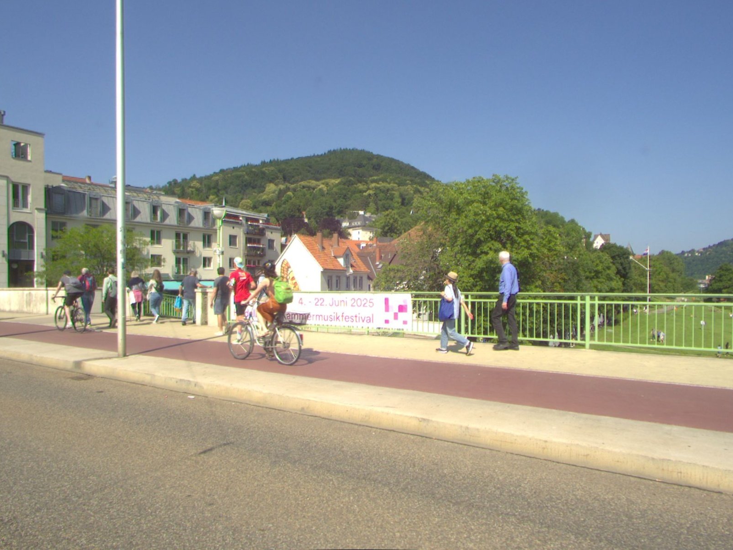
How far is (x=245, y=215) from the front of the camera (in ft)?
198

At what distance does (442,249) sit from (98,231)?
2976 centimetres

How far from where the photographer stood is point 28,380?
7238mm

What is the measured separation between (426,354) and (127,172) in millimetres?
6569

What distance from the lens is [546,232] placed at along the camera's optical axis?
34438 millimetres

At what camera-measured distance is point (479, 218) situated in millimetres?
28474

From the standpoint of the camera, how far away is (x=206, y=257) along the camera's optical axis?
57.7 m

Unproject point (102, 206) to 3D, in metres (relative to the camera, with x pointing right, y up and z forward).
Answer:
(-26.98, 6.67, 45.74)

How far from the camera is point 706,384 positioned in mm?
5926

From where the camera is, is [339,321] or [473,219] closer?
[339,321]

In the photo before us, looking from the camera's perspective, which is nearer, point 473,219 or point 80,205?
point 473,219

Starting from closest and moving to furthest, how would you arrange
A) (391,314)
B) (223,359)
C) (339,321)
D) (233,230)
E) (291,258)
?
(223,359) < (391,314) < (339,321) < (291,258) < (233,230)

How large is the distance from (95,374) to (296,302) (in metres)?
3.83

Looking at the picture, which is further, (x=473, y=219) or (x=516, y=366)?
(x=473, y=219)

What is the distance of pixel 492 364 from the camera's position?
7.35 meters

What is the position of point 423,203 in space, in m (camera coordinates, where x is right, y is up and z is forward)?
(4.45, 5.38, 35.52)

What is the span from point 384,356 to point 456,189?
28584 millimetres

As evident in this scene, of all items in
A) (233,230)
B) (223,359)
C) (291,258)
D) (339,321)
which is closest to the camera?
(223,359)

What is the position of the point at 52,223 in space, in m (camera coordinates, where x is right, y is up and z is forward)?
(-29.80, 4.67, 42.40)

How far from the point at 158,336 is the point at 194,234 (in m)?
45.1

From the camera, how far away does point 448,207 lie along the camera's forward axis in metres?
35.2

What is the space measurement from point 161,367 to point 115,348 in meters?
2.87

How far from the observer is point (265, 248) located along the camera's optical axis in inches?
2426
